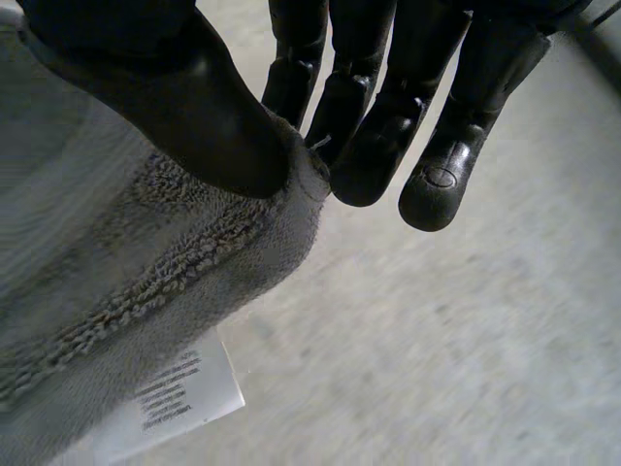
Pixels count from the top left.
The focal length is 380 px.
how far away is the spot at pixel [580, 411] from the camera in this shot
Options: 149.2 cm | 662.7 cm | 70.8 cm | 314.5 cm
70.8 cm
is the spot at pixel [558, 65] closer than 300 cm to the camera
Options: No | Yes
Yes
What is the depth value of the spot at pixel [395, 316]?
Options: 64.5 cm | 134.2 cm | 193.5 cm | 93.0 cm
64.5 cm
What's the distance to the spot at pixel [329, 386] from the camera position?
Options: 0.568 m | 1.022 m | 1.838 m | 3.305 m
0.568 m
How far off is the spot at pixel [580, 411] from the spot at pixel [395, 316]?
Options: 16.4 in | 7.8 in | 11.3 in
16.4 in
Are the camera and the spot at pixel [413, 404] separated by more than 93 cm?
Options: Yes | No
No
